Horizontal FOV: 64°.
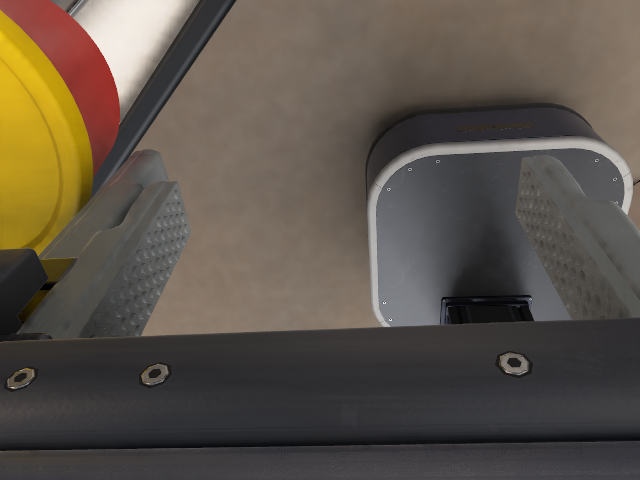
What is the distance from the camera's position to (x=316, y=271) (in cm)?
136.6

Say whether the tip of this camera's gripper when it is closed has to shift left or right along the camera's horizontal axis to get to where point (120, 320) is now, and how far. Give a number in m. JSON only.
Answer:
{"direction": "left", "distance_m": 0.056}

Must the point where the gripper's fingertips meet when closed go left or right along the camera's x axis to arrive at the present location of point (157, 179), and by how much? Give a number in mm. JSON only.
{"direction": "left", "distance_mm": 67}

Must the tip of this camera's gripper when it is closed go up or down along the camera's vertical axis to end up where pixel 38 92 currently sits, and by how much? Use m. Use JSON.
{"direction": "up", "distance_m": 0.025}

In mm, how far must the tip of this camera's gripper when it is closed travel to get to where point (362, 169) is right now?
1046

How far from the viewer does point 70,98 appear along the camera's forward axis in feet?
0.47

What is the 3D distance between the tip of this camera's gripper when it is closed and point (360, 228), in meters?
1.12

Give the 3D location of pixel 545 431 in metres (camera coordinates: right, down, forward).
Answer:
(0.027, 0.023, 0.060)

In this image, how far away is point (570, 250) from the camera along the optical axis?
11.9cm

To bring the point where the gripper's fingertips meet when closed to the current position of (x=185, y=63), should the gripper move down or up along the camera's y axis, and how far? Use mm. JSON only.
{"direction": "up", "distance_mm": 95}

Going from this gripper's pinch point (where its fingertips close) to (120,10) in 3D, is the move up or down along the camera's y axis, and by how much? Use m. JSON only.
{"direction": "up", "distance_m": 0.128}

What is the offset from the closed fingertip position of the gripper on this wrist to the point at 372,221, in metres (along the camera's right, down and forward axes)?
(0.092, -0.022, 0.816)

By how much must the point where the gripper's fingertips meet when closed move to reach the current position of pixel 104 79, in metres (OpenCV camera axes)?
(-0.084, -0.042, 0.015)

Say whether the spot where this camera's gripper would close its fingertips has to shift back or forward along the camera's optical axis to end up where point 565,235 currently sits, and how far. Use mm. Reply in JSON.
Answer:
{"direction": "back", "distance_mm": 42}

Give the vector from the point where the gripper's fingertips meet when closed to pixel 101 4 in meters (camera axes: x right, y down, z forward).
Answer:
(-0.143, -0.131, 0.150)

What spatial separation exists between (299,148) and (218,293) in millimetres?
502

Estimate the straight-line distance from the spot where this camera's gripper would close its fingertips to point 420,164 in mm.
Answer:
773

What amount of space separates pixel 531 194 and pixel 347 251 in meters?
1.18

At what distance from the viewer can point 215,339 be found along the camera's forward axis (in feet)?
0.26

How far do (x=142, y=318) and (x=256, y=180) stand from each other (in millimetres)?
1113
